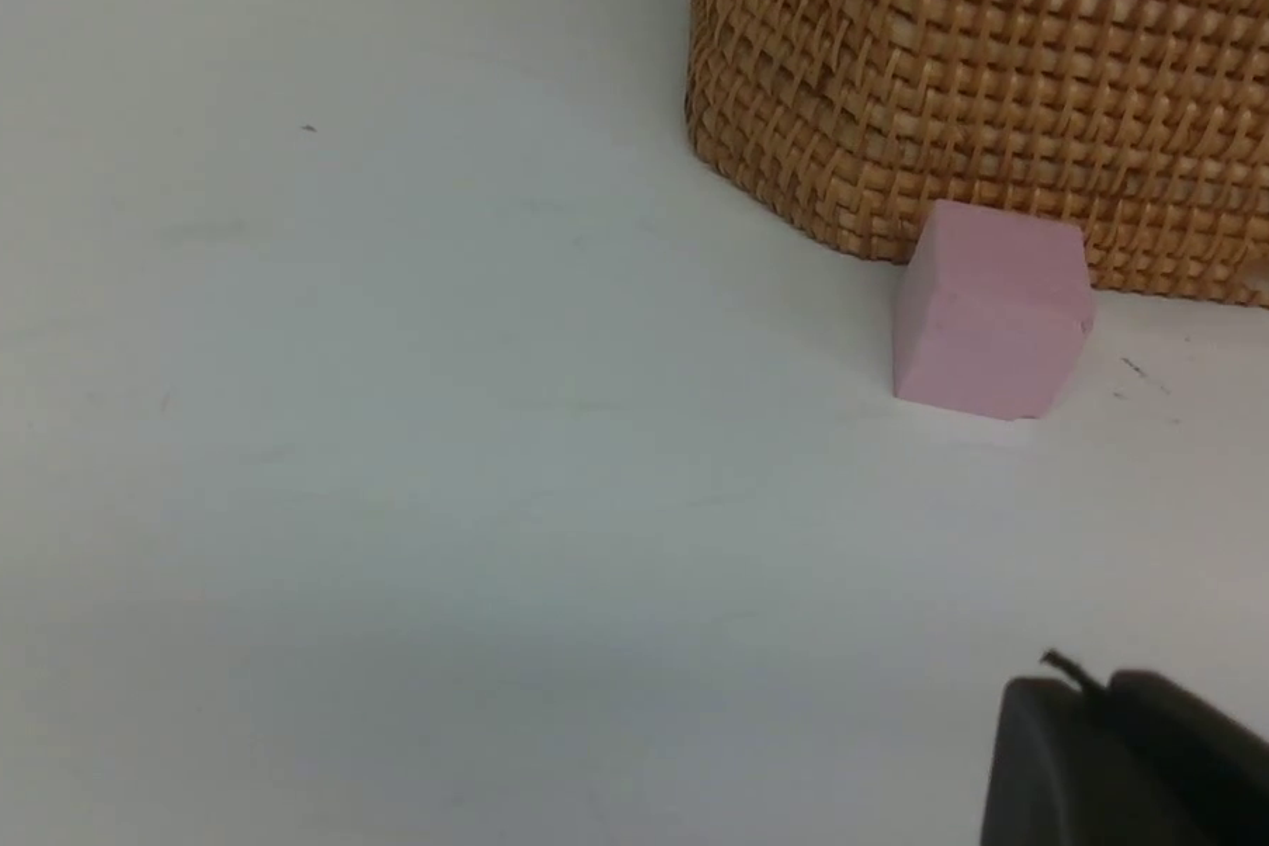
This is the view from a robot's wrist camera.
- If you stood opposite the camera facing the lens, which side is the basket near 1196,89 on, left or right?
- Left
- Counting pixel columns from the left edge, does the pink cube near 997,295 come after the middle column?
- Yes
